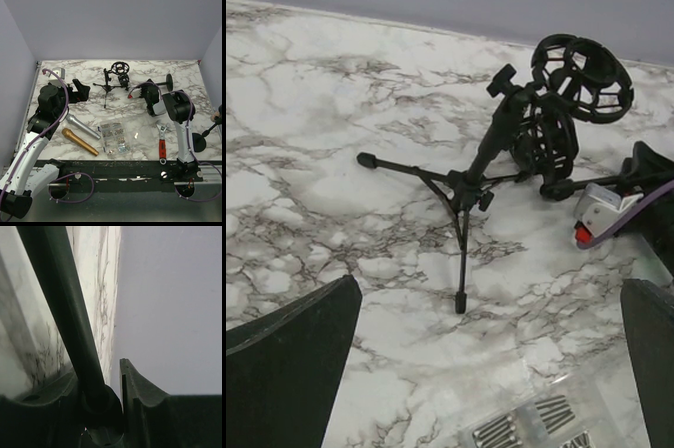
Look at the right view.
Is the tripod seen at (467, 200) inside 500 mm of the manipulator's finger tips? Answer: Yes.
